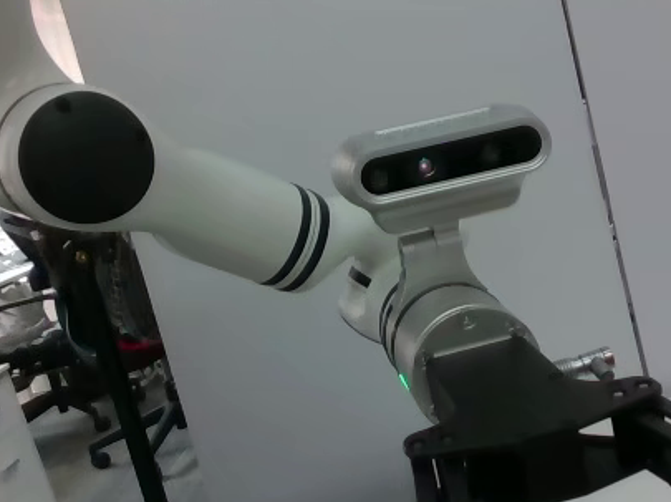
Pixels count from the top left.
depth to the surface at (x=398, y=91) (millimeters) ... 810
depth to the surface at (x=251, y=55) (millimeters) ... 824
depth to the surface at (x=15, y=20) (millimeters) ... 424
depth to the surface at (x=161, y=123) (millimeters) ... 848
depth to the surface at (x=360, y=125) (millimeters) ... 820
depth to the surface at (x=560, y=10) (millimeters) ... 778
